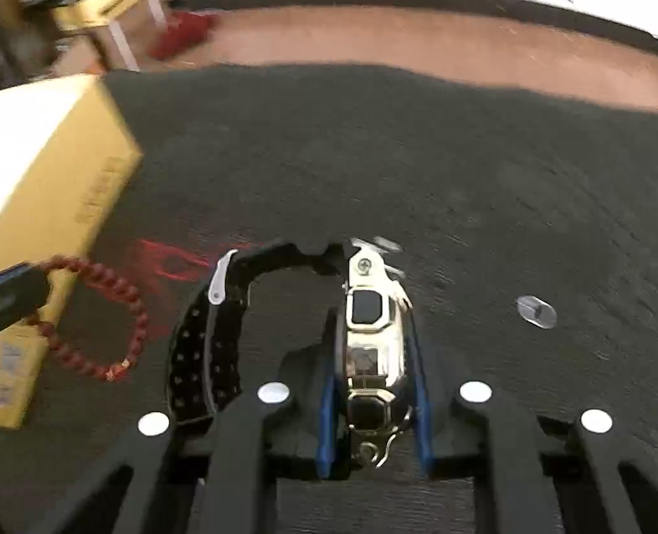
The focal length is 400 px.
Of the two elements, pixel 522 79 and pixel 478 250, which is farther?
pixel 522 79

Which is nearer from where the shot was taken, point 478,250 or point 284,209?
point 478,250

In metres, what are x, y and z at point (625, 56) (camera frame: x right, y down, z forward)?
(1.122, -0.782, 1.018)

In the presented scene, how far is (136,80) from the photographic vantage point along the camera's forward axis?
0.44 metres

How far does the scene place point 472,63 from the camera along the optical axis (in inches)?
41.29

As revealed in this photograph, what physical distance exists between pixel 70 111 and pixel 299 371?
1.022 ft

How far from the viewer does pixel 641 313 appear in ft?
0.72

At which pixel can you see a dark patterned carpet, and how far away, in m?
[502, 187], 0.287 m

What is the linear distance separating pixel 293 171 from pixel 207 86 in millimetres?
189

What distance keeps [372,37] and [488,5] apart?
480 mm

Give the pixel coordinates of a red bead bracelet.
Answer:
(117, 315)

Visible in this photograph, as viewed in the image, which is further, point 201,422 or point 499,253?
point 499,253

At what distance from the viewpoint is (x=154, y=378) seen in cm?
25.1

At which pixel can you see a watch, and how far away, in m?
[370,347], 0.094 m

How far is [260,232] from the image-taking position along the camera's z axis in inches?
11.65

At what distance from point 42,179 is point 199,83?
0.23 metres

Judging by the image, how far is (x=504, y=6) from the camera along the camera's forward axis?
111.0 cm

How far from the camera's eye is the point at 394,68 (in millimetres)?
376

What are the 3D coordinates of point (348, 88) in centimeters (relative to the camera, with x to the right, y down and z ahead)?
(1.7, -18.0, 36.7)

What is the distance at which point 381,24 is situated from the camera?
47.56 inches

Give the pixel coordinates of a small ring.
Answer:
(537,312)
